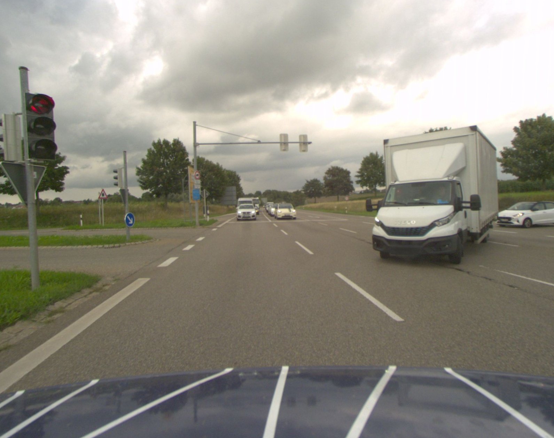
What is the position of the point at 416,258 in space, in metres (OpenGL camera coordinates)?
(3.68, -1.03, -8.29)

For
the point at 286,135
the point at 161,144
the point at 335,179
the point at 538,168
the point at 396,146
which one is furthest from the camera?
the point at 335,179

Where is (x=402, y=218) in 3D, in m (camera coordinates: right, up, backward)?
(3.25, 0.02, -8.09)

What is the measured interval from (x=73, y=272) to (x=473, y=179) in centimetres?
1106

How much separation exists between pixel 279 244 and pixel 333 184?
2697 inches

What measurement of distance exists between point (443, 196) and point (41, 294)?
968 centimetres

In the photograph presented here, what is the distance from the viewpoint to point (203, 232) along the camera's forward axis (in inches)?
745

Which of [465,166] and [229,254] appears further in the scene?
[229,254]

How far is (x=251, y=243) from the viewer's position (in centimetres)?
1330

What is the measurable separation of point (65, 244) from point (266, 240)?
8.07 m

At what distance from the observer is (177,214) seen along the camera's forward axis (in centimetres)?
4367

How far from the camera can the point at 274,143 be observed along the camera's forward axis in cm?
2345

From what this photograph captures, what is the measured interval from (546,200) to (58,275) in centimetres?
3617

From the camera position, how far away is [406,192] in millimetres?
9961

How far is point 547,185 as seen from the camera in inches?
1746

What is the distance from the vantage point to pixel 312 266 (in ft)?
27.2

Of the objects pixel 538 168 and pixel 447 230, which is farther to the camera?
pixel 538 168

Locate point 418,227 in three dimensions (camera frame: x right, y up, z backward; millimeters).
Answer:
(3490, -191, -7702)

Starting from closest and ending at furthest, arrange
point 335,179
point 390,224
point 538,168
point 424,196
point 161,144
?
point 390,224 → point 424,196 → point 538,168 → point 161,144 → point 335,179

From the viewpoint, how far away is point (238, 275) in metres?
7.51

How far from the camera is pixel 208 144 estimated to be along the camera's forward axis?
75.3ft

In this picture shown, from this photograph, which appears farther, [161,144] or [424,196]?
[161,144]

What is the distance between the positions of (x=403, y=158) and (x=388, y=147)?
66cm
